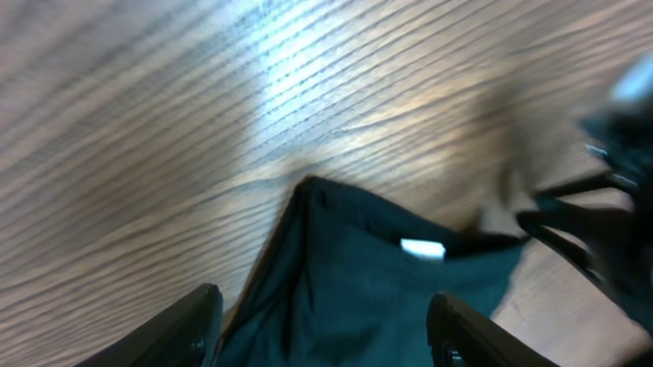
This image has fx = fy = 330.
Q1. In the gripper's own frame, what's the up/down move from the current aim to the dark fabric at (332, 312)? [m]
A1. Down: 0.110 m.

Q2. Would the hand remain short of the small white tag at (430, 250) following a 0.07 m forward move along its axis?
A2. Yes.

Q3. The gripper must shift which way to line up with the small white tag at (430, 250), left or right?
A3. Right.

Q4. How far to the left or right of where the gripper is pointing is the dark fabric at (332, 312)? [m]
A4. Right: 0.004 m.

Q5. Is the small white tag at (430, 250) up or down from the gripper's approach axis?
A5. Down.

